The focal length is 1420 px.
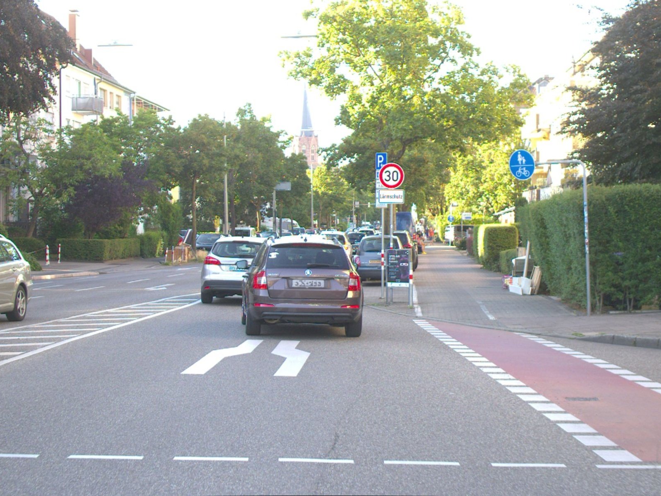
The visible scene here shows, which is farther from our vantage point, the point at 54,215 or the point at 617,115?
the point at 54,215

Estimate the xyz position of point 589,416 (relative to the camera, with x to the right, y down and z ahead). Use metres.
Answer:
(2.27, 1.47, 12.44)

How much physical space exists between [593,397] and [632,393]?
60 cm

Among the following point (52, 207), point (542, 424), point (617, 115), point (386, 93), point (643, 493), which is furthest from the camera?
point (52, 207)

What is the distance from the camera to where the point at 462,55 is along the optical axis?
150 feet

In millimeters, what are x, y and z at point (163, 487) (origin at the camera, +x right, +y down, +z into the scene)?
(-1014, 1445, 8582)

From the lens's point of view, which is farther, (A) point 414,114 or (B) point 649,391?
(A) point 414,114

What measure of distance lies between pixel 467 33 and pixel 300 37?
580 cm

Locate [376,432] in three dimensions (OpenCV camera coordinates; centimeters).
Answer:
(37, 145, 1118)

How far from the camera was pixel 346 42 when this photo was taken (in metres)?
47.2

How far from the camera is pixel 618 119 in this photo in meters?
37.9

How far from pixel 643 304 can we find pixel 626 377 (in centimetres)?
1134

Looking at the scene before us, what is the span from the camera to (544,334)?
77.6 ft

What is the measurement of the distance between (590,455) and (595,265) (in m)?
17.2

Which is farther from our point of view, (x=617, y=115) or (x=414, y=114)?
(x=414, y=114)

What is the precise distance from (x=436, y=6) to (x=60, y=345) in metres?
31.9

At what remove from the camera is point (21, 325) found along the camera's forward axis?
2349 centimetres

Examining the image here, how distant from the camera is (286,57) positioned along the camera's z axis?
5058 cm

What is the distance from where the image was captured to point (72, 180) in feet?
227

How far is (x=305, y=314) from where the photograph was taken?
19.9 meters

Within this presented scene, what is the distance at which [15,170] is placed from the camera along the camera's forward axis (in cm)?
7048

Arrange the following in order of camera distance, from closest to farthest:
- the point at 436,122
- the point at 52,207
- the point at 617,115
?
the point at 617,115
the point at 436,122
the point at 52,207

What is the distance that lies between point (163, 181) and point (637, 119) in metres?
37.3
